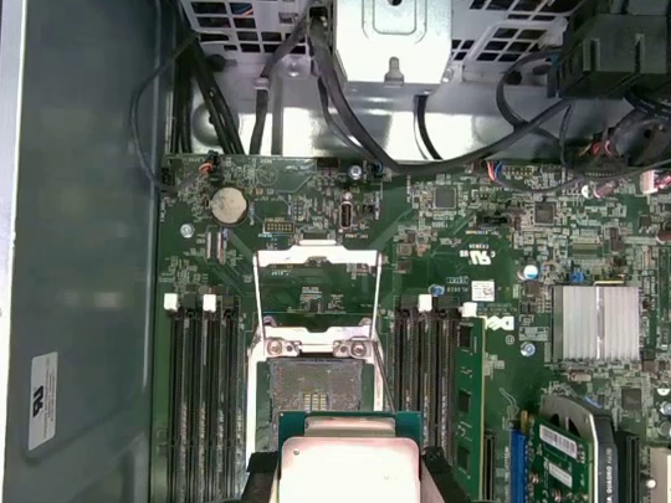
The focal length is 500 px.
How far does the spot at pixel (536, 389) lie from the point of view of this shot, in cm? 28.0 centimetres
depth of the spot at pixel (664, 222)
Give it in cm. 29.3 centimetres
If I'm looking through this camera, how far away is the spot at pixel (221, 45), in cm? 28.5 centimetres
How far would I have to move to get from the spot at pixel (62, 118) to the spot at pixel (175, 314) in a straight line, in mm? 124 millimetres
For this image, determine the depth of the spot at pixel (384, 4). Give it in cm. 20.8 centimetres
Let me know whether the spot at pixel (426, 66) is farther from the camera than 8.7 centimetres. yes
